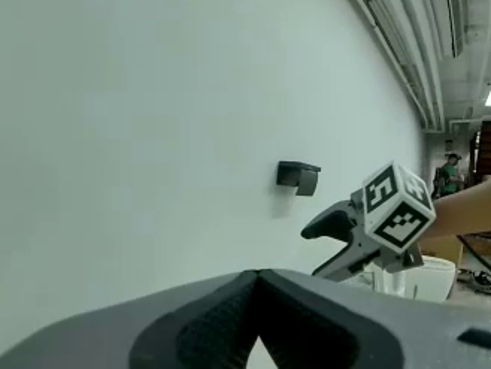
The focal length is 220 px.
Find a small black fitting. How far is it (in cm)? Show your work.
Location: (296, 177)
Edges: (276, 173), (317, 182)
Apparent size = √((317 − 276)² + (182 − 173)²) = 42 px
True size ≈ 18.1 cm
Distance = focal length × true size / apparent size = 220 × 18.1 / 42 = 94.8 cm
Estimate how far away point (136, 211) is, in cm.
55.0
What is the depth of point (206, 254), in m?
0.704
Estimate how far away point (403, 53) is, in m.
2.190
